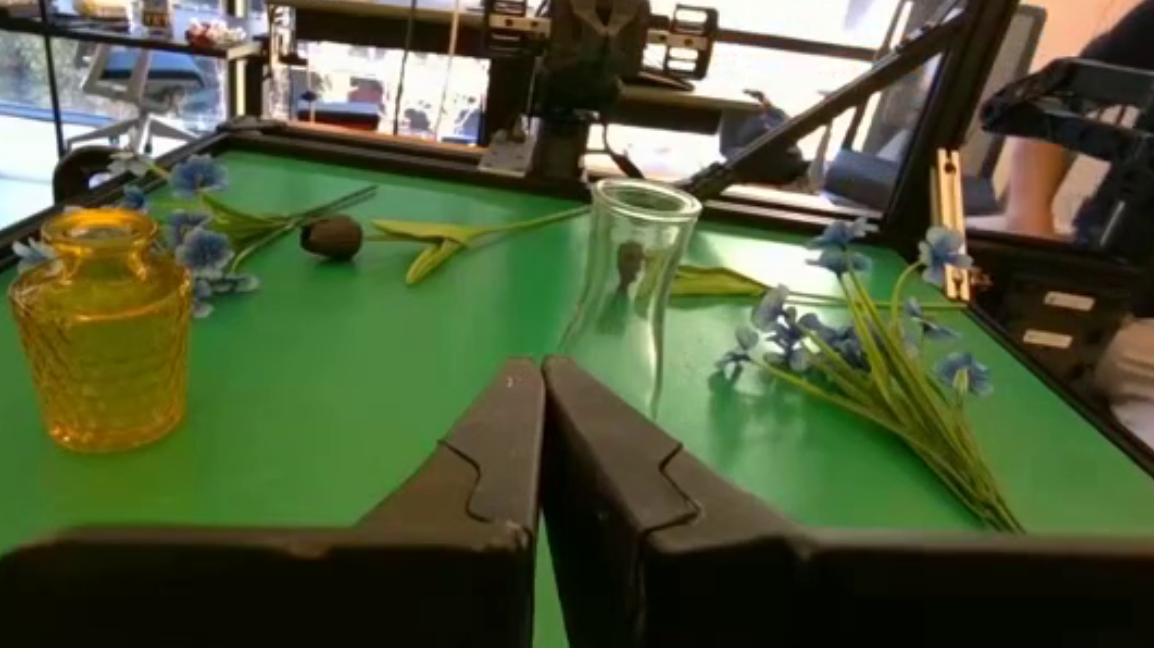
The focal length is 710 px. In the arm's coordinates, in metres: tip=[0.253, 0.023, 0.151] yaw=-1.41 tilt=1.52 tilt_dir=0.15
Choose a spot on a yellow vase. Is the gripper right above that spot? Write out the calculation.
Yellow vase: pixel (103, 303)
Going straight down, the gripper lands: below the picture
Offset right in the picture ≈ -0.157 m
Offset up in the picture ≈ 0.168 m
Picture right, in the arm's axes = (cos(yaw), sin(yaw)) = (cos(-1.41), sin(-1.41)) = (0.160, -0.987)
Picture up, in the arm's axes = (-sin(yaw), cos(yaw)) = (0.987, 0.160)
Move = offset right × picture right + offset up × picture up = -0.157 × (0.160, -0.987) + 0.168 × (0.987, 0.160) = (0.141, 0.182) m
New position = tip + move = (0.253, 0.023) + (0.141, 0.182) = (0.394, 0.205) m
Length of the move = √(0.141² + 0.182²) = 0.230 m
Lined up (within 0.02 m)? 0.230 ≥ 0.02, so no
